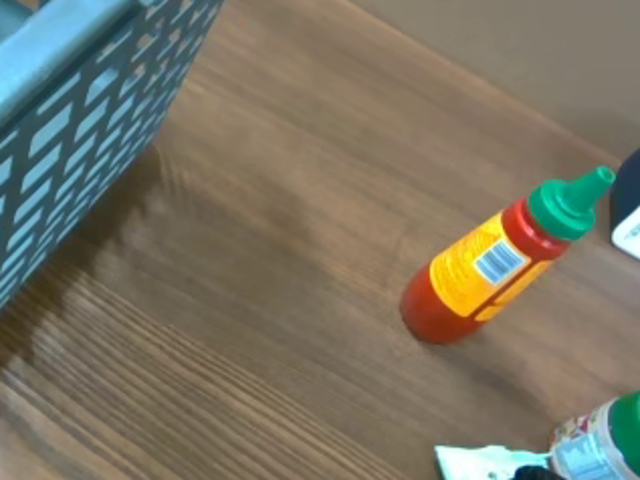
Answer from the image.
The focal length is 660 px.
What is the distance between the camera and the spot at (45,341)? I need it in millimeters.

Around 400 millimeters.

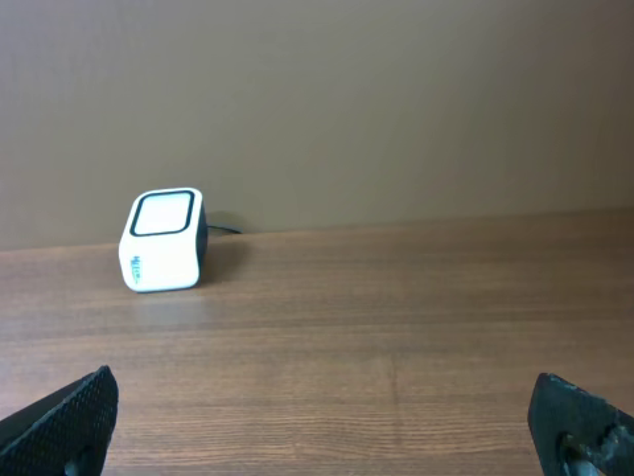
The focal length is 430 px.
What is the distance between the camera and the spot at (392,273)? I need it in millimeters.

Around 513 millimeters.

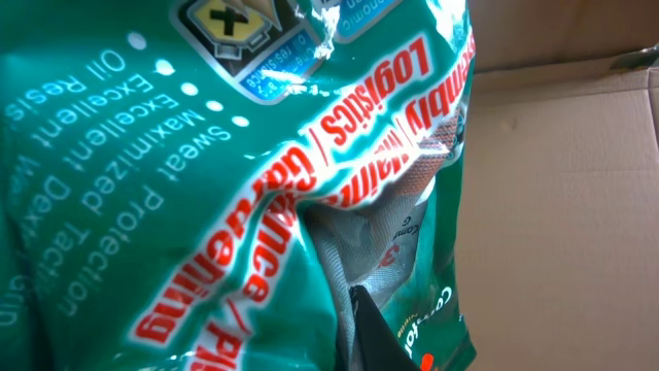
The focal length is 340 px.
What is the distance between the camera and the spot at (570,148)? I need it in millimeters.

Around 442 millimeters.

